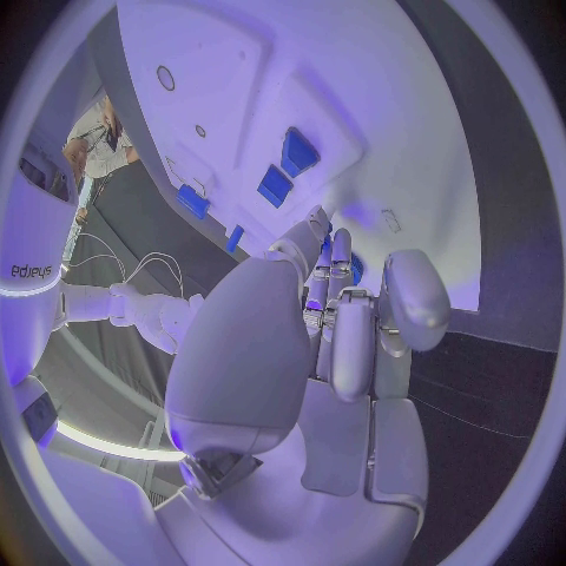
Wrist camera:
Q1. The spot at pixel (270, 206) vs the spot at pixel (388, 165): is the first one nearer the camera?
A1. No.

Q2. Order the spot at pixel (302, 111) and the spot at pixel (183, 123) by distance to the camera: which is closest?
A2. The spot at pixel (302, 111).

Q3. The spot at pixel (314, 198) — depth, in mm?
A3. 134 mm.

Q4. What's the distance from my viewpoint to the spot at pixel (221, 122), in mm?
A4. 97 mm.

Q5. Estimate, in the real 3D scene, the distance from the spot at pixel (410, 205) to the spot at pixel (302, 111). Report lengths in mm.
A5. 83 mm.

